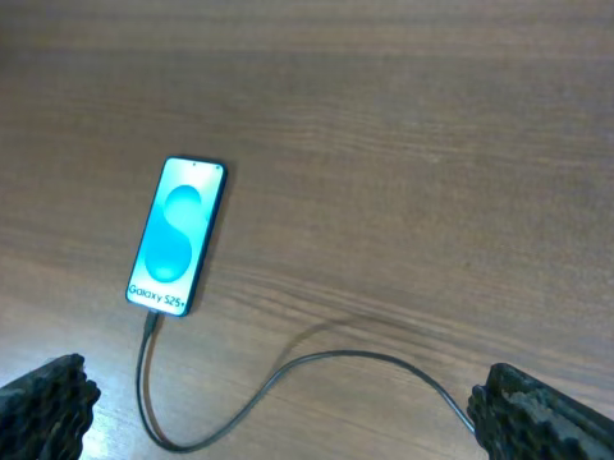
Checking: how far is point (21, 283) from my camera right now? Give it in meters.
0.467 m
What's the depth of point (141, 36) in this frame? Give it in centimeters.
50.2 cm
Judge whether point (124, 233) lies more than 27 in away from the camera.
No
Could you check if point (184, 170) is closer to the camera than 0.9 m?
Yes
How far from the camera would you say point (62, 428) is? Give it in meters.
0.083 m
